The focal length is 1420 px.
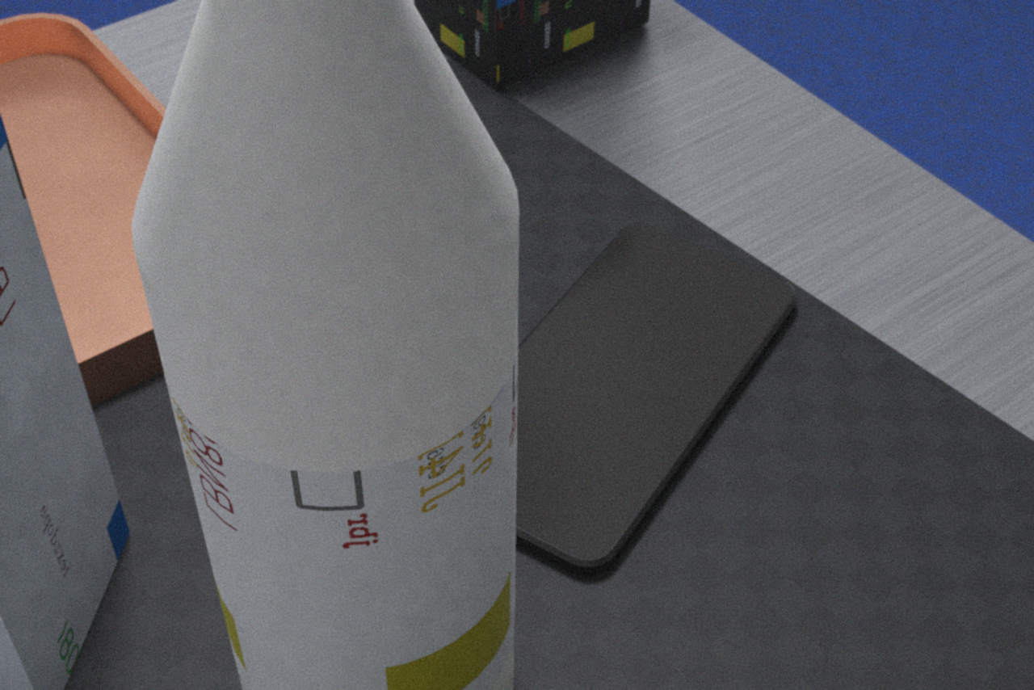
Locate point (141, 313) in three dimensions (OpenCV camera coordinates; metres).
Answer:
(-0.137, -0.011, 0.521)

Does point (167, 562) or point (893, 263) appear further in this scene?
point (893, 263)

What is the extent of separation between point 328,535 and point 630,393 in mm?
209

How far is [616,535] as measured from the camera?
44.6cm

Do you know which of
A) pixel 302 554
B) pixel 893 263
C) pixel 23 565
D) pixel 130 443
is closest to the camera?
pixel 302 554

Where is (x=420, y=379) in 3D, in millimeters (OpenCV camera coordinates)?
(-18, 7, 269)

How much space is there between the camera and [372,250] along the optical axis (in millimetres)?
251

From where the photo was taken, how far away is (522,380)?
0.49 m

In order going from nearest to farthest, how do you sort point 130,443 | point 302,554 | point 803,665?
1. point 302,554
2. point 803,665
3. point 130,443

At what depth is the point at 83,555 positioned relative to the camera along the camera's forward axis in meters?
0.42

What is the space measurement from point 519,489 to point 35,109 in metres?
0.29

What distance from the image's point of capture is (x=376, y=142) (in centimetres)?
24.5

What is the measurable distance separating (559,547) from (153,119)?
0.877 ft

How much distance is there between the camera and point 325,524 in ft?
0.96

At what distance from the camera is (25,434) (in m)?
0.37

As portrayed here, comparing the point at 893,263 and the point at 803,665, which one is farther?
the point at 893,263

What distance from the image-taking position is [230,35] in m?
0.24

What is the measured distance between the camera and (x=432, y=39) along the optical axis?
0.849ft

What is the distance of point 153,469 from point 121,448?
15mm

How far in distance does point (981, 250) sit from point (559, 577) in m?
0.23

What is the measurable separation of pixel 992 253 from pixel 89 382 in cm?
34.1

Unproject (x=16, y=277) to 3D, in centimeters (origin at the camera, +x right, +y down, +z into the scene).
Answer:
(-12.5, -1.7, 35.5)

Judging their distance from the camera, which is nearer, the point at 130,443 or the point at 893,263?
the point at 130,443
